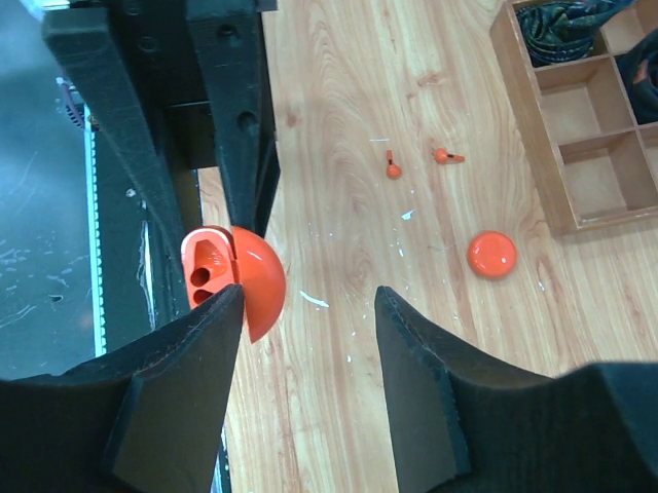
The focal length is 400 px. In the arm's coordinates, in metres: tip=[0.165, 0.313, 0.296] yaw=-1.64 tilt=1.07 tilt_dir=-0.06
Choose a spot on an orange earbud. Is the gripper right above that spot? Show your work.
Orange earbud: at (442, 156)
Where the gripper would land: (323, 315)
Gap right in the picture ≈ 0.132 m
Gap up in the picture ≈ 0.173 m
Picture right, in the arm's axes = (cos(yaw), sin(yaw)) = (cos(-1.64), sin(-1.64)) = (-0.069, -0.998)
Picture up, in the arm's axes = (-sin(yaw), cos(yaw)) = (0.998, -0.069)
Move = gap right × picture right + gap up × picture up = 0.132 × (-0.069, -0.998) + 0.173 × (0.998, -0.069) = (0.164, -0.144) m
New position = tip + move = (0.165, 0.313) + (0.164, -0.144) = (0.329, 0.169) m
Length of the move = √(0.164² + (-0.144)²) = 0.218 m
Lined up (within 0.02 m)? 0.218 ≥ 0.02, so no
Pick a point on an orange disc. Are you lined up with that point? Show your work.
Orange disc: at (491, 251)
Where the gripper would land: (323, 315)
Gap right in the picture ≈ 0.175 m
Gap up in the picture ≈ 0.064 m
Picture right, in the arm's axes = (cos(yaw), sin(yaw)) = (cos(-1.64), sin(-1.64)) = (-0.069, -0.998)
Picture up, in the arm's axes = (-sin(yaw), cos(yaw)) = (0.998, -0.069)
Move = gap right × picture right + gap up × picture up = 0.175 × (-0.069, -0.998) + 0.064 × (0.998, -0.069) = (0.052, -0.179) m
New position = tip + move = (0.165, 0.313) + (0.052, -0.179) = (0.217, 0.134) m
Length of the move = √(0.052² + (-0.179)²) = 0.186 m
Lined up (within 0.02 m)? 0.186 ≥ 0.02, so no
